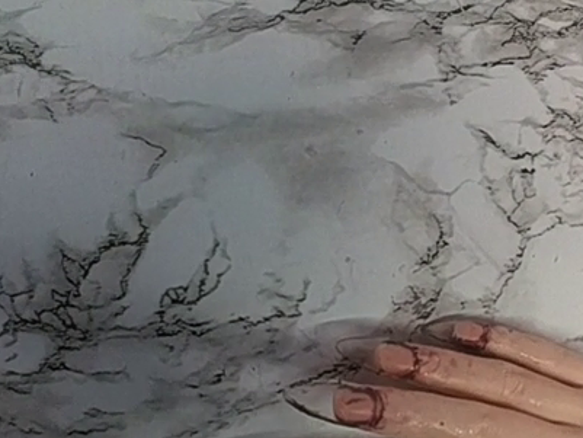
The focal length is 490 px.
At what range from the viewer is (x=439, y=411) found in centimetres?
12.9

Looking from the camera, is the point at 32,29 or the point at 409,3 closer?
the point at 32,29

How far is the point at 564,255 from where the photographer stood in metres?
0.175

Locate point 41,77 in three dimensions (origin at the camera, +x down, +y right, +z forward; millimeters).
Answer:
(-51, -91, 158)

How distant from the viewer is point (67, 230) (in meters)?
0.151

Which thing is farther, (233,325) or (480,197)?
(480,197)

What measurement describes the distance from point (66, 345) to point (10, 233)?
4.2 cm

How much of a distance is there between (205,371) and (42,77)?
117 mm

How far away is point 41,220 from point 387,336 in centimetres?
12.3

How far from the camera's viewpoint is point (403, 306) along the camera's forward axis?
0.162m

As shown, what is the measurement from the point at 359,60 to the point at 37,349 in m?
0.152

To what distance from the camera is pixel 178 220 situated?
0.157 meters

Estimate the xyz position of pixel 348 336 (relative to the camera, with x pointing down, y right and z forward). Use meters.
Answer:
(0.039, 0.018, 0.158)

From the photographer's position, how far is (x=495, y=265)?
6.68 inches

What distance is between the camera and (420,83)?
0.178 meters

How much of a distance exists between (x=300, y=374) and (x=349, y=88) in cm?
10.1

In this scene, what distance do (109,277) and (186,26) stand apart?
0.301 feet

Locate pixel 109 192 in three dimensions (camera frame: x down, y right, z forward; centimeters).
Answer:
(-0.9, -6.0, 15.5)

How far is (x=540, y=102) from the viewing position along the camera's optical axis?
18.6 centimetres

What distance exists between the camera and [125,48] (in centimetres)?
16.4
